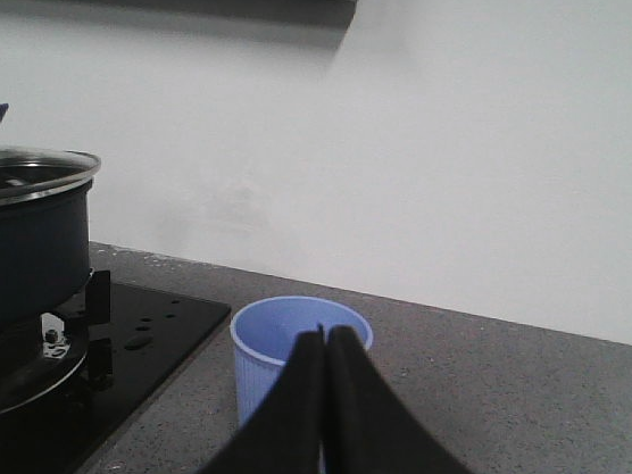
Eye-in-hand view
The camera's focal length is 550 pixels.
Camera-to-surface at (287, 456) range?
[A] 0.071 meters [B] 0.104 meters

[A] 0.071 meters

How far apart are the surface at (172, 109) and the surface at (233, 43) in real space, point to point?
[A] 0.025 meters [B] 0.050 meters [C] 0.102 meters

[C] 0.102 meters

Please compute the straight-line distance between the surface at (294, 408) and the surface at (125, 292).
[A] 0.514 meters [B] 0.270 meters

[A] 0.514 meters

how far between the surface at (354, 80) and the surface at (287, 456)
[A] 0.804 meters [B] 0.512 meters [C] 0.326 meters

[B] 0.512 meters

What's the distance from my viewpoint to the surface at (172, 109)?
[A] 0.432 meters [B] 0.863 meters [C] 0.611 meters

[C] 0.611 meters

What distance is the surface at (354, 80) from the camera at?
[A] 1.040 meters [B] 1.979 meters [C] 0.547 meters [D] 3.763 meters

[C] 0.547 meters

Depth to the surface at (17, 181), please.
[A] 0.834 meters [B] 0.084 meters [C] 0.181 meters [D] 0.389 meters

[D] 0.389 meters

